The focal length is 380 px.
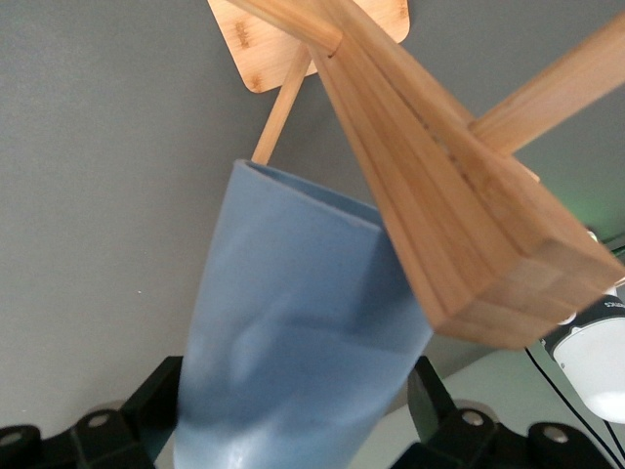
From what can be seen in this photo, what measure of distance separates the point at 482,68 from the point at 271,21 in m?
0.329

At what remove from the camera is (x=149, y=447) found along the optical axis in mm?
118

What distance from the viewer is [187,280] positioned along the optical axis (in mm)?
532

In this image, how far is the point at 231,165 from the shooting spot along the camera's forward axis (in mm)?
418

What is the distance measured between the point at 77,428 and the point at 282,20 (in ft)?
0.452

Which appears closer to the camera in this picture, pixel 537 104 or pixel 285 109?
pixel 537 104

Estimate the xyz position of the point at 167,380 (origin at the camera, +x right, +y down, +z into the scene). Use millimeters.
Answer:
(-52, 51, 133)

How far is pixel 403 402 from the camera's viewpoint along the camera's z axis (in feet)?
3.035

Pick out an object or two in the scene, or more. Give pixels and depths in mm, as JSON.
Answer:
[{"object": "cup", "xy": [294, 323], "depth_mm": 97}]

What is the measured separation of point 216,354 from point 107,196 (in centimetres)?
38.2

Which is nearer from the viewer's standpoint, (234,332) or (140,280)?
(234,332)

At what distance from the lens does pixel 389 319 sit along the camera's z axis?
0.319ft

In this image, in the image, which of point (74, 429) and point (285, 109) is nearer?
point (74, 429)

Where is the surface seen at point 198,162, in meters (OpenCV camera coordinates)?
(-0.127, -0.080, 0.410)

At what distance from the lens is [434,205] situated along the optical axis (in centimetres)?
7.3

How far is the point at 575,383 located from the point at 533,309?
54.5cm

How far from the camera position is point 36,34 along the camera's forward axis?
0.311 metres

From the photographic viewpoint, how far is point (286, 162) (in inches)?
16.71
